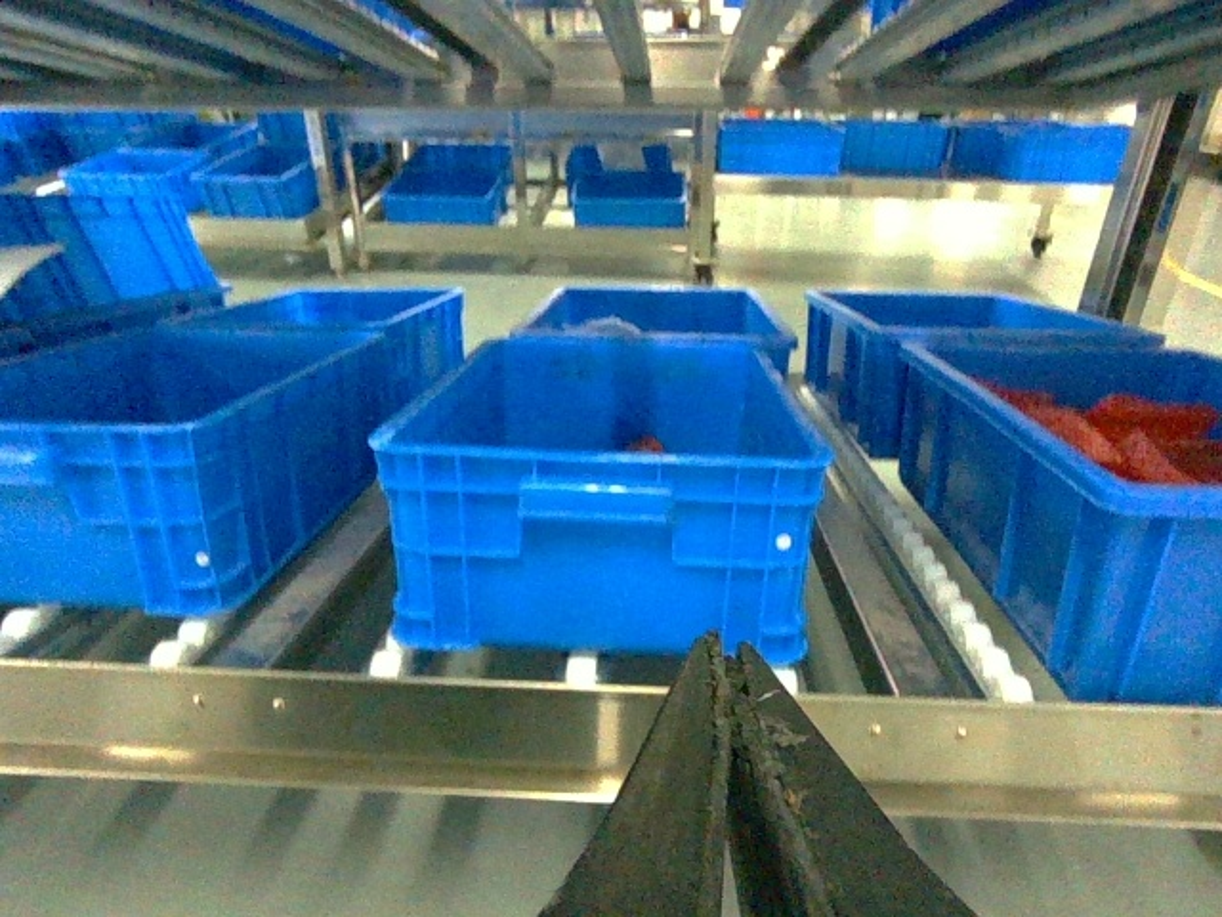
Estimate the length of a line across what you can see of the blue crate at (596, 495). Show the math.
True span ≈ 29.8 cm
Edge pixels: (384, 487), (815, 504)
Span in the image = √((815 - 384)² + (504 - 487)²) = 431 px
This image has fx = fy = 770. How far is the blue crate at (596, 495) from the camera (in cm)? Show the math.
Distance = focal length × true span / span in the image = 770 × 29.8 / 431 = 53.2 cm
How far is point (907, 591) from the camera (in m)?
0.723
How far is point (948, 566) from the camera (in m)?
0.802
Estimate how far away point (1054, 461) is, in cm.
54.4
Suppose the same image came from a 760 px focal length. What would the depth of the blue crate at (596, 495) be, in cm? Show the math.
Distance = focal length × true span / span in the image = 760 × 29.8 / 431 = 52.5 cm
